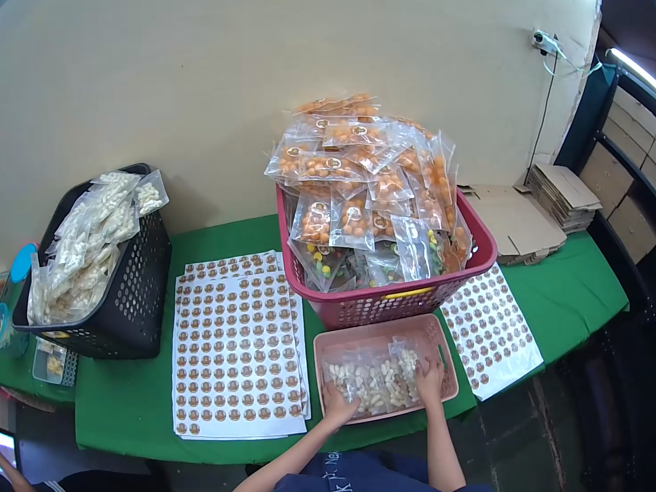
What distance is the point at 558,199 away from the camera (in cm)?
89.7

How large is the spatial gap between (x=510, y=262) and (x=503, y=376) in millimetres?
424

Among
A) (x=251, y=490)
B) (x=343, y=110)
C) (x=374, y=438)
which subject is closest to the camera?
(x=251, y=490)

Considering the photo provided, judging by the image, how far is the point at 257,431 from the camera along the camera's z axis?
52.9 cm

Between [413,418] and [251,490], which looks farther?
[413,418]

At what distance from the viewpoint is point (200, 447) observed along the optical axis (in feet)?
1.594

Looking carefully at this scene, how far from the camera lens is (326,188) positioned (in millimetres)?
639

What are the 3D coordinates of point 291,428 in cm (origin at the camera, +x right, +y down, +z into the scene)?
(-8.4, 42.6, 53.7)

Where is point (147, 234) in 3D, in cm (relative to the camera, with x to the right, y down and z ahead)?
(-49.3, -3.8, 63.6)

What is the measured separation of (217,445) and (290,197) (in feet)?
2.095

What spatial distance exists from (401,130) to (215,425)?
0.870m

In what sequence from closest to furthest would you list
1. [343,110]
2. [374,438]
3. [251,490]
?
[251,490]
[374,438]
[343,110]

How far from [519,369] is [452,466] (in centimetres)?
45.9

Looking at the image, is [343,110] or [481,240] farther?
[343,110]

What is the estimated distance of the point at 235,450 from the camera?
0.493 metres

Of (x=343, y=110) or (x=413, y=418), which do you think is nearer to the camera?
(x=413, y=418)

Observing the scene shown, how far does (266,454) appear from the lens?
0.500 m

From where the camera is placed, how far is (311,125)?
65.3 cm

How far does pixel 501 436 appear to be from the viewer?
1053 mm

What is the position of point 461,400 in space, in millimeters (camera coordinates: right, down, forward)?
(348, 389, 563)

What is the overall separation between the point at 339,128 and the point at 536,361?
898 mm

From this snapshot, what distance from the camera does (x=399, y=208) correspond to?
568 millimetres

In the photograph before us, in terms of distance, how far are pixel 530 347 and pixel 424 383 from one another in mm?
475
